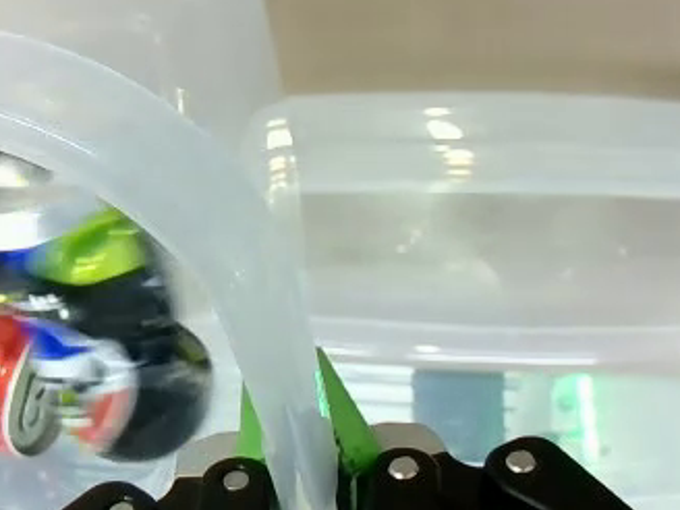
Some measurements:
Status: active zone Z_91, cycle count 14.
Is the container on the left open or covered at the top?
Open
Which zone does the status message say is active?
Z_91
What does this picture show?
A gripper with green fingertips is at the rim of a translucent plastic container holding a few colourful items, with another clear container beside it.
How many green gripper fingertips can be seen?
Two
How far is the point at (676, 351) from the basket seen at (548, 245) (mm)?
Roughly 118 millimeters in a straight line.
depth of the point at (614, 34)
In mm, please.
Roughly 297 millimeters from the viewpoint.
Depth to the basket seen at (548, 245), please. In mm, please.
About 370 millimeters from the camera.
